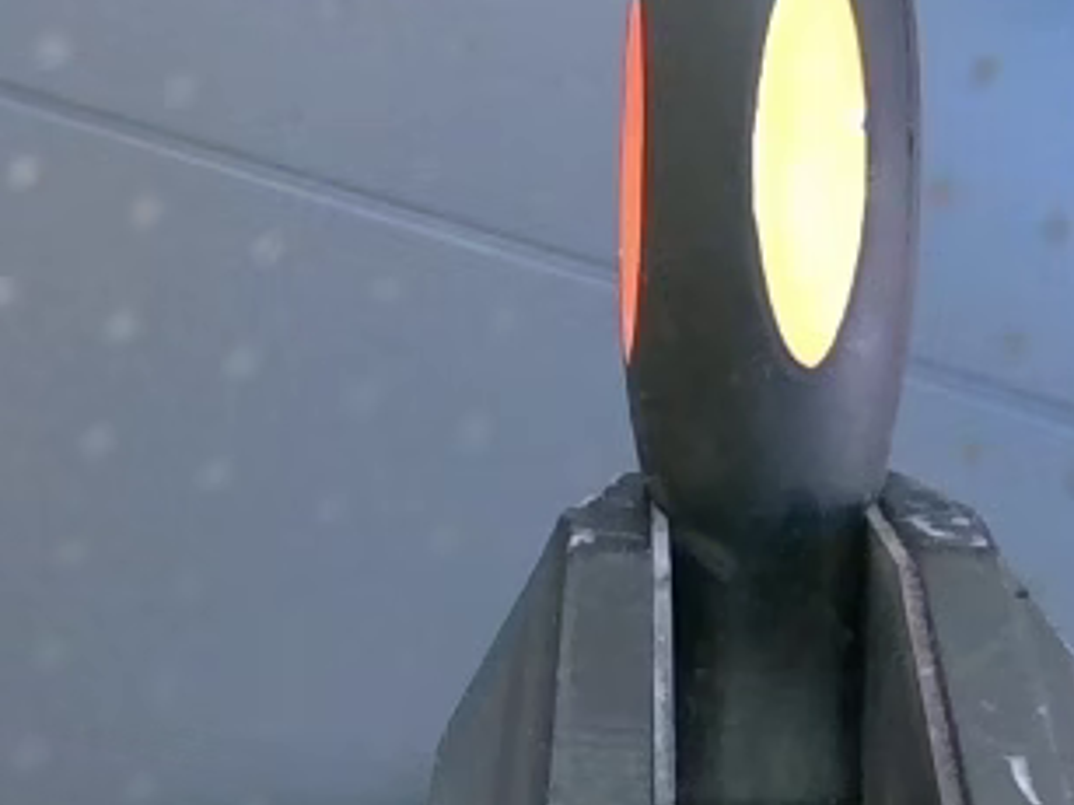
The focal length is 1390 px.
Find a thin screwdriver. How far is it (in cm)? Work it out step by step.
Pixel: (771, 169)
Edges: (634, 407), (897, 407)
Apparent span = 897 - 634 = 263 px
Real span ≈ 2.2 cm
Depth = focal length · real span / apparent span = 1390 · 2.2 / 263 = 11.6 cm
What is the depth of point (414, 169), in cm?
27.3
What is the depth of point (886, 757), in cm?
10.1
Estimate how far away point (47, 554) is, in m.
0.289
